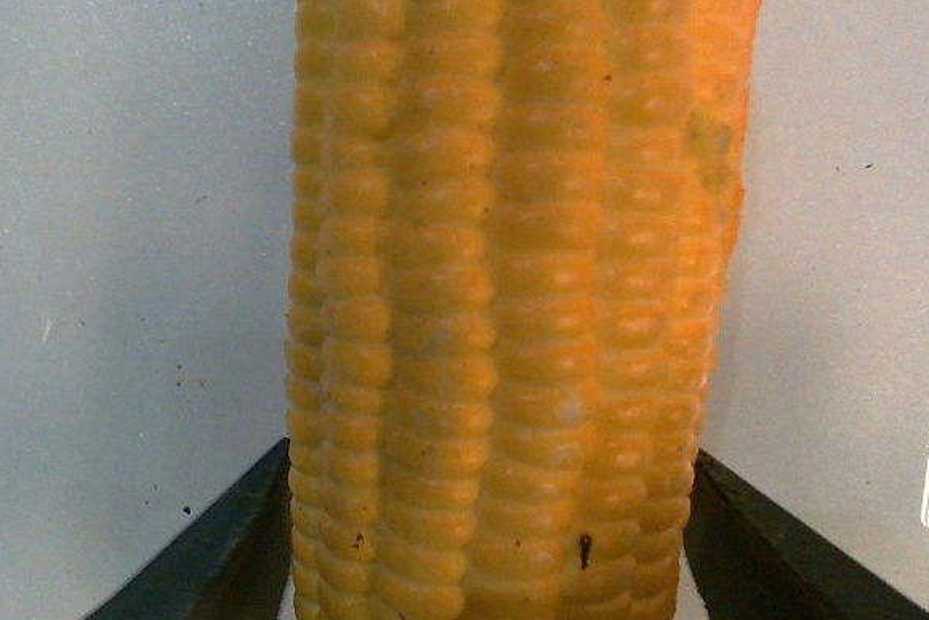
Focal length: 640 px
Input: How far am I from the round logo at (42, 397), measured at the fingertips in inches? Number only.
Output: No round logo in view
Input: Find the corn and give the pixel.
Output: (514, 318)
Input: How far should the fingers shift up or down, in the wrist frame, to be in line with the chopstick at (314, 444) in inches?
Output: Not in the image
